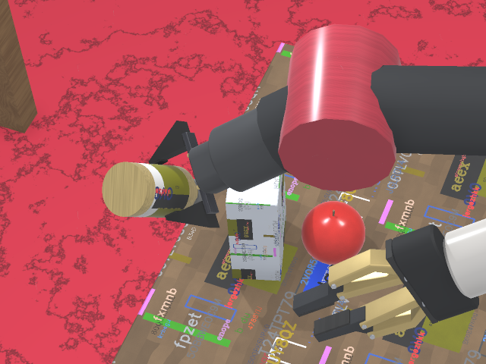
the bottle near <148, 189> camera range = 130 centimeters.
depth margin the point at <141, 154> over the point at <402, 208> = 112 centimeters.
the point at <368, 133> distance from the bottle near <148, 189> = 24 centimeters.
